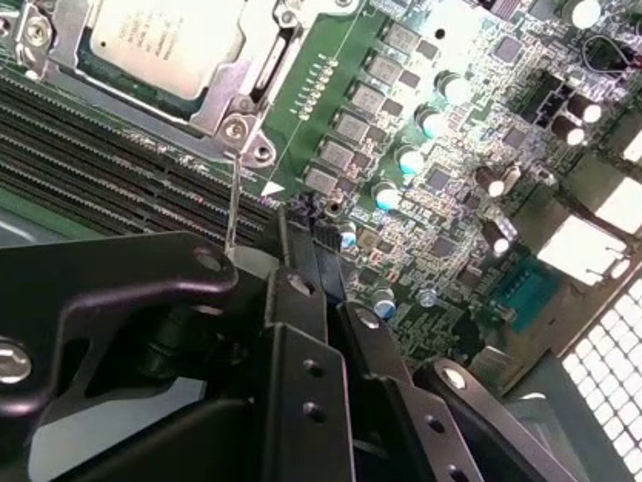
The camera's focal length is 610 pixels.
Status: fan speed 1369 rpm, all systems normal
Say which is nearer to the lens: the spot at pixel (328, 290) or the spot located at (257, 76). spot at pixel (328, 290)
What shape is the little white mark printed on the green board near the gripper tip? It is a small triangle.
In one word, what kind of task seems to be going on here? assembly
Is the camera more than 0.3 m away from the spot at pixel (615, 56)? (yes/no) No.
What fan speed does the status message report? 1369 rpm
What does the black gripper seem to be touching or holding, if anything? a thin metal lever or rod
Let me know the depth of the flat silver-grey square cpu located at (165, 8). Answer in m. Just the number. 0.184
